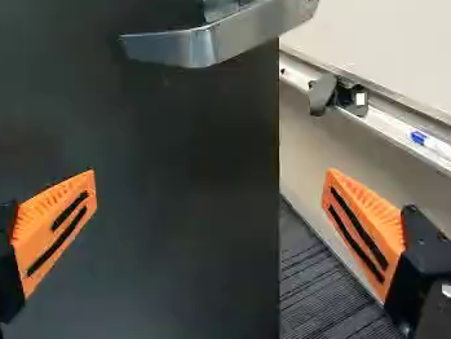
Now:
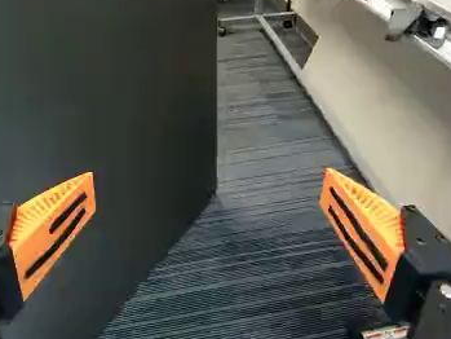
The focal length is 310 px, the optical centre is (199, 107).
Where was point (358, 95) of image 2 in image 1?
[304, 161]
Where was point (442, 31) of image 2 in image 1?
[363, 98]
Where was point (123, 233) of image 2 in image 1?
out of view
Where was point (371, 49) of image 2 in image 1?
[303, 115]
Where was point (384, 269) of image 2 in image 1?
on the gripper
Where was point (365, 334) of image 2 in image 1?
out of view
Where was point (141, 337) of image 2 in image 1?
out of view
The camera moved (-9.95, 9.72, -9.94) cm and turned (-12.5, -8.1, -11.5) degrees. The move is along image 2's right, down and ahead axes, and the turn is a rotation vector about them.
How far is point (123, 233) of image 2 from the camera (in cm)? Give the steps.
In image 1: out of view, so can't triangulate
Depth by eye ~ 76.3 cm
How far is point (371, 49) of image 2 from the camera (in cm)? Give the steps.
In image 1: (303, 115)
Lens distortion: small
Without the rotation = (303, 115) rotated by (12.5, 8.1, 11.5) degrees = (359, 72)
Shift in y = 72 - 49 = 23 px
Pixels from centre = 72 - 107 = -35 px
Depth = (focal length * move down - pixels from centre * move ahead) / shift = (310 * 9.72 - (-35) * (-9.94)) / 23 = (3013.2 - 347.9) / 23 = 2665.3 / 23 = 115.9 cm
